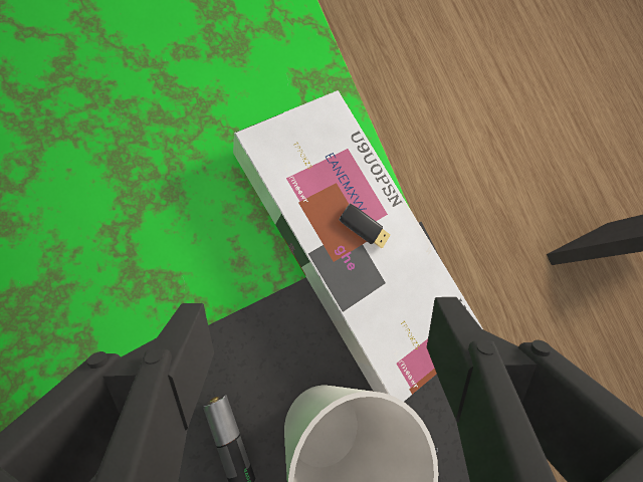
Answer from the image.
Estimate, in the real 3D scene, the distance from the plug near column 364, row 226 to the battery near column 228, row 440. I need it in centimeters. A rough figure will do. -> roughly 19 centimeters
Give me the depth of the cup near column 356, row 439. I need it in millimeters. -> roughly 290 millimeters
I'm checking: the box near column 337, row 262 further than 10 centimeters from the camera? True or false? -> true
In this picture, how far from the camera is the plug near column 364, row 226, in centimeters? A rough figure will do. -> roughly 29 centimeters
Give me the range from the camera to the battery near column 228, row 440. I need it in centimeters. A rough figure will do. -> roughly 25 centimeters
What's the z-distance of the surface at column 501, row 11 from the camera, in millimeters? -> roughly 1544 millimeters
